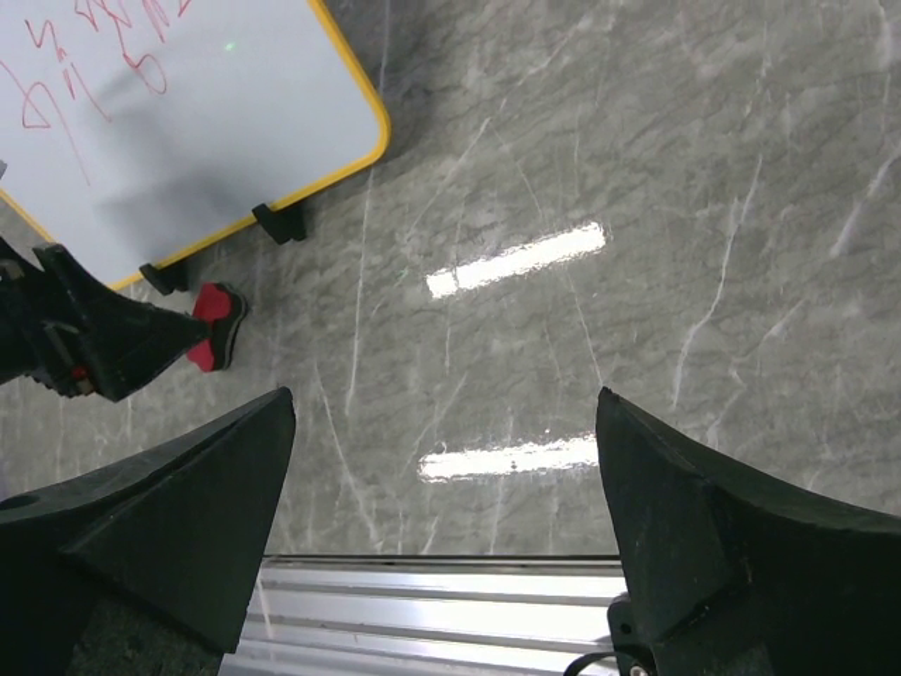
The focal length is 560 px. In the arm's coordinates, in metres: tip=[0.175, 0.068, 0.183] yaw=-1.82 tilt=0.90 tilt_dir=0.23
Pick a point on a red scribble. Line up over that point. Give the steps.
Red scribble: pixel (30, 104)
Where the gripper would land: (622, 339)
Error right in the picture ~ -0.384 m
Error up in the picture ~ 0.153 m
Picture right, in the arm's axes = (cos(yaw), sin(yaw)) = (cos(-1.82), sin(-1.82)) = (-0.247, -0.969)
Picture up, in the arm's axes = (-sin(yaw), cos(yaw)) = (0.969, -0.247)
Move = error right * picture right + error up * picture up = -0.384 * (-0.247, -0.969) + 0.153 * (0.969, -0.247) = (0.243, 0.334) m
New position = tip + move = (0.175, 0.068) + (0.243, 0.334) = (0.418, 0.402) m
Length of the move = sqrt(0.243**2 + 0.334**2) = 0.413 m
Already lined up (within 0.02 m)? 0.413 >= 0.02, so no
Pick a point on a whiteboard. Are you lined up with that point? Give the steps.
Whiteboard: pixel (158, 119)
Where the gripper would land: (622, 339)
Error right in the picture ~ -0.285 m
Error up in the picture ~ 0.138 m
Picture right, in the arm's axes = (cos(yaw), sin(yaw)) = (cos(-1.82), sin(-1.82)) = (-0.247, -0.969)
Picture up, in the arm's axes = (-sin(yaw), cos(yaw)) = (0.969, -0.247)
Move = error right * picture right + error up * picture up = -0.285 * (-0.247, -0.969) + 0.138 * (0.969, -0.247) = (0.204, 0.242) m
New position = tip + move = (0.175, 0.068) + (0.204, 0.242) = (0.379, 0.310) m
Length of the move = sqrt(0.204**2 + 0.242**2) = 0.317 m
Lined up (within 0.02 m)? 0.317 >= 0.02, so no
